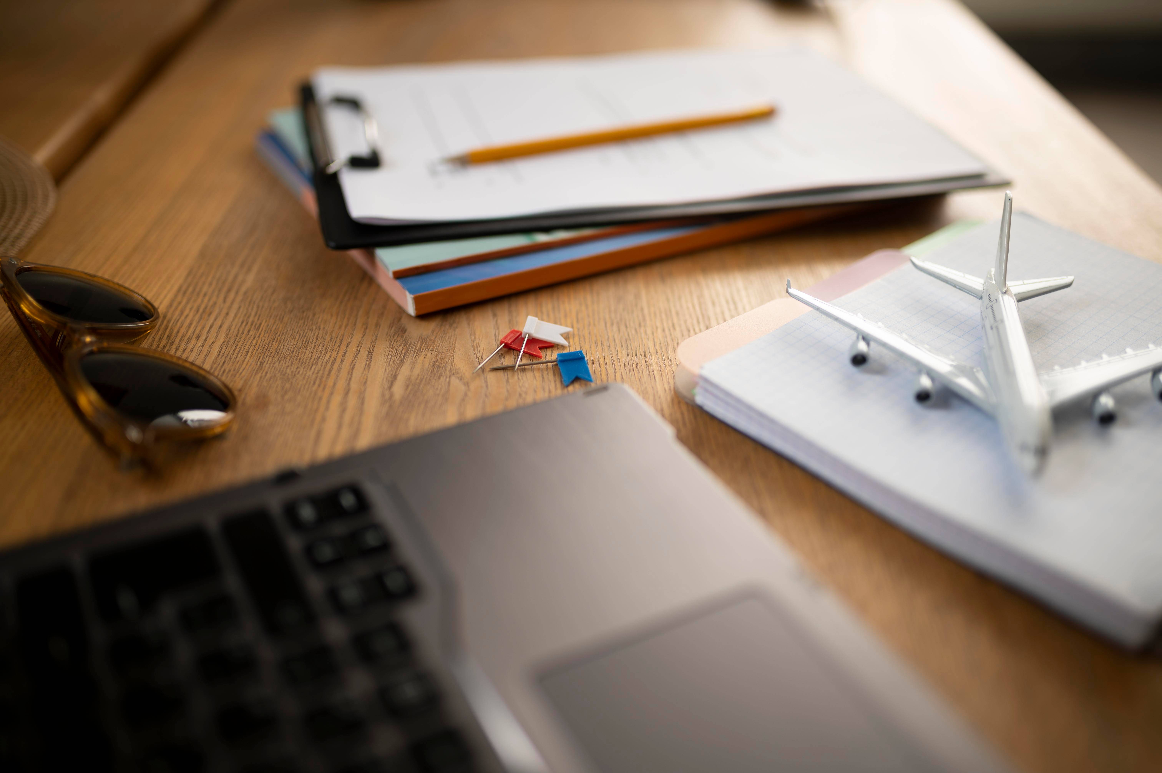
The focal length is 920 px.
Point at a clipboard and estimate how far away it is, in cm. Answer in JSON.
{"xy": [554, 221], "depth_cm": 38.7}
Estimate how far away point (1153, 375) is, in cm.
30.0
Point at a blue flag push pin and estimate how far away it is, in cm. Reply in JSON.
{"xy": [564, 363], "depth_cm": 33.1}
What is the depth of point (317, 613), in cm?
23.1
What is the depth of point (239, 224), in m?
0.42
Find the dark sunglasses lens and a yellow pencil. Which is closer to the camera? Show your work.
Dark sunglasses lens: at (153, 390), depth ≈ 29.1 cm
Yellow pencil: at (607, 135), depth ≈ 44.7 cm
Depths: 29.1 < 44.7
Closer to the camera: dark sunglasses lens
